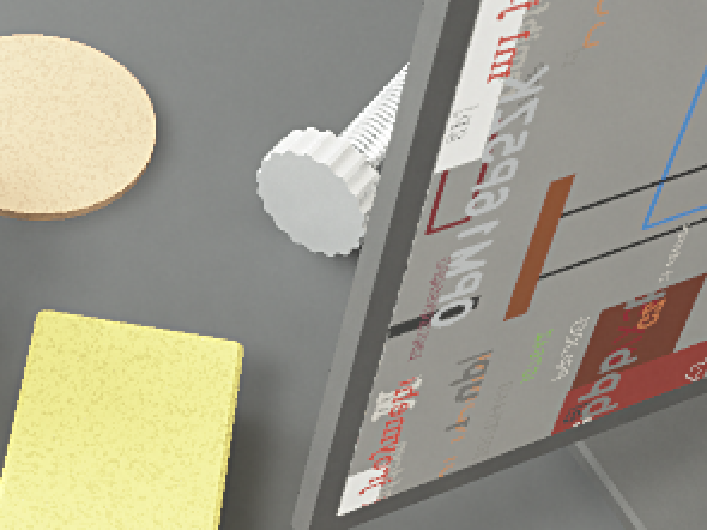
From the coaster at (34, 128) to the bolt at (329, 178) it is 12.4 cm.
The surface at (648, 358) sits 69.8 cm from the camera.
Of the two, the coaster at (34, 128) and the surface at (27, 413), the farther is the coaster at (34, 128).
